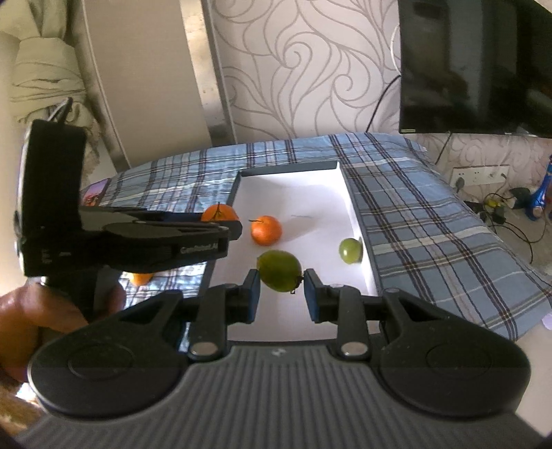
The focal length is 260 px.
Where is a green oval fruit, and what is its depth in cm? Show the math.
Position in the image: (280, 271)
Opposite edges: (279, 250), (279, 292)
Span in the image = 292 − 250 = 42 px
True span ≈ 2.5 cm
Depth = focal length × true span / span in the image = 260 × 2.5 / 42 = 15.5 cm
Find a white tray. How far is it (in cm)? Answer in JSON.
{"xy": [313, 206], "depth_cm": 38.2}
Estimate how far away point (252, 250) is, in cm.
32.6
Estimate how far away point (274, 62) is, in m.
0.57
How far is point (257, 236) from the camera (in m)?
0.32
